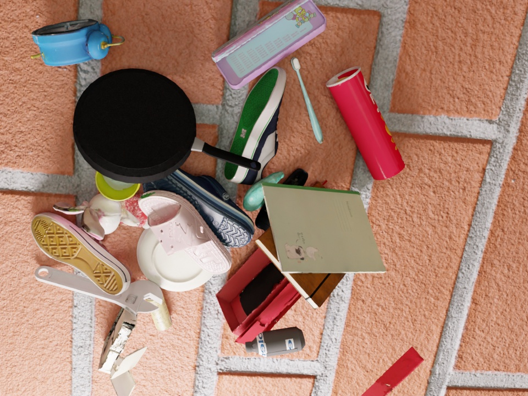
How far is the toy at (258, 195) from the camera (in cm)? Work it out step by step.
Edges: (276, 172), (247, 211)
Real size across the line of sight ≈ 9.8 cm
Size in the image = √((276 - 247)² + (211 - 172)²) = 49 px
Focal length ≈ 500 px
Depth = focal length · real size / size in the image = 500 · 9.8 / 49 = 100.0 cm
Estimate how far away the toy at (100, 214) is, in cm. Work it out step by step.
Edges: (53, 205), (146, 227)
Real size across the line of sight ≈ 18.6 cm
Size in the image = √((146 - 53)² + (227 - 205)²) = 96 px
Depth = focal length · real size / size in the image = 500 · 18.6 / 96 = 96.9 cm
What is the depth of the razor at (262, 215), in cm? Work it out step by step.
Edges: (303, 170), (257, 227)
Real size across the line of sight ≈ 15.3 cm
Size in the image = √((303 - 257)² + (227 - 170)²) = 73 px
Depth = focal length · real size / size in the image = 500 · 15.3 / 73 = 104.8 cm
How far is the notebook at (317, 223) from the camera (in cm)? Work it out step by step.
Edges: (263, 184), (385, 271)
Real size across the line of sight ≈ 28.8 cm
Size in the image = √((385 - 263)² + (271 - 184)²) = 150 px
Depth = focal length · real size / size in the image = 500 · 28.8 / 150 = 96.0 cm
